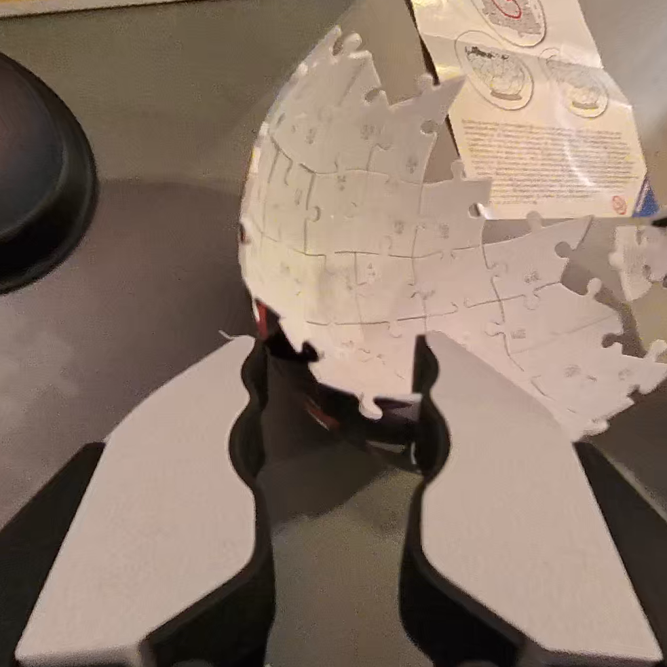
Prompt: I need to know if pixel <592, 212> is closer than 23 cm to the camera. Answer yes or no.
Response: No.

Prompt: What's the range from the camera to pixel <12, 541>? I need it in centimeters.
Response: 7.2 cm.

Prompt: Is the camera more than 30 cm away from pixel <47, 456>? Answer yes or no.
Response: No.

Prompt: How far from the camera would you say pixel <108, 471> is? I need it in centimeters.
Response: 8.5 cm.

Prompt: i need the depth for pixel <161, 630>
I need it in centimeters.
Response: 6.1 cm.

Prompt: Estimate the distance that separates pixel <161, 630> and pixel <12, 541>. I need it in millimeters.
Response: 27 mm.

